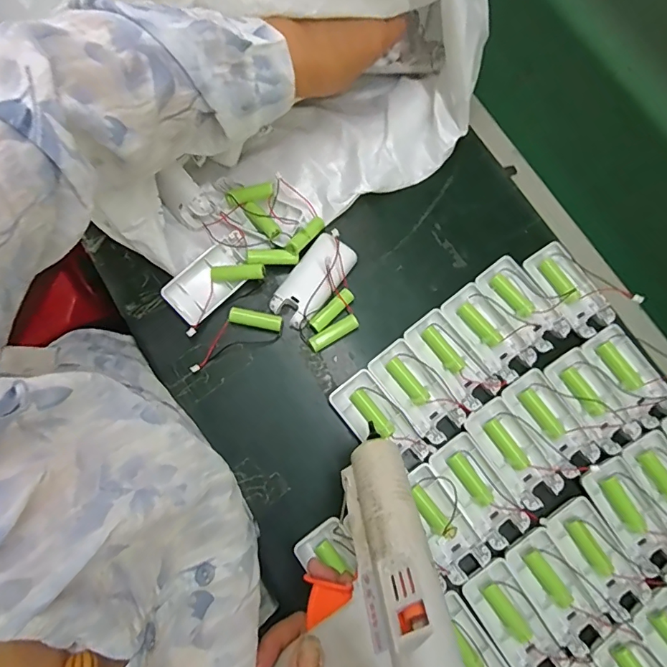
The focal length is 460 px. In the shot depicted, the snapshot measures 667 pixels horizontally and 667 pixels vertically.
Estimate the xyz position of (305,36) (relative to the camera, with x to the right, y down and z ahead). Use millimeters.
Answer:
(-24, -253, 395)

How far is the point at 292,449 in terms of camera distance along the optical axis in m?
0.421

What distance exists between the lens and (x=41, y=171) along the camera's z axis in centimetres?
24.8

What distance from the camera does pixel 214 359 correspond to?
43.5 centimetres

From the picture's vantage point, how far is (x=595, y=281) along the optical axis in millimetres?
429

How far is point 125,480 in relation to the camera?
261 mm

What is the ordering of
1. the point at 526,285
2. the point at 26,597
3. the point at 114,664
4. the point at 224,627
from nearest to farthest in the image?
the point at 26,597
the point at 114,664
the point at 224,627
the point at 526,285

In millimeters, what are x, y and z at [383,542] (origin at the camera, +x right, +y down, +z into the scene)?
(33, 138, 304)

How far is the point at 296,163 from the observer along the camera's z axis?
1.568ft

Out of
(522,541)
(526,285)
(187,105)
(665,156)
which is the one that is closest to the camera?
(187,105)

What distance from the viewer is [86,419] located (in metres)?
0.251

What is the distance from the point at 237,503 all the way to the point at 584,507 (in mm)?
297

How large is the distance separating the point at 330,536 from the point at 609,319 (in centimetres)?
32.8

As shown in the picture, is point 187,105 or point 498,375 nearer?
point 187,105

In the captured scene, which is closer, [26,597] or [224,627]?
[26,597]

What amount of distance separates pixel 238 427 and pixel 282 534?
100 mm

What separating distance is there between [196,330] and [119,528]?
0.760ft

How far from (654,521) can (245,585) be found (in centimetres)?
34.6

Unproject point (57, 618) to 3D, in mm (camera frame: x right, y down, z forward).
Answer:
(-115, 119, 193)

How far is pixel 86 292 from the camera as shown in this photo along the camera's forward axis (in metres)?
0.794

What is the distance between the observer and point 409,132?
1.570 feet

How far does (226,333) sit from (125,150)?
18.1 centimetres
